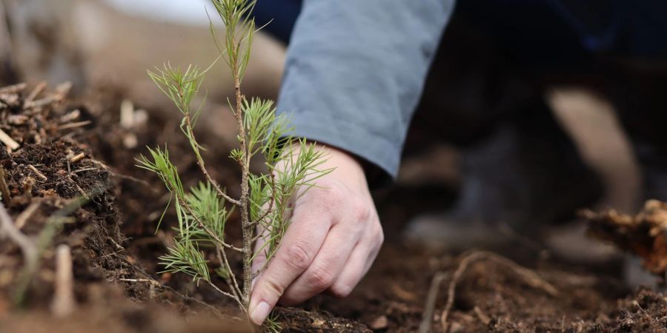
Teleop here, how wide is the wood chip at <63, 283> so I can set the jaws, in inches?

0.4

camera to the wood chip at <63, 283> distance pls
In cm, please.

43.3

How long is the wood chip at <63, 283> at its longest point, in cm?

4.3

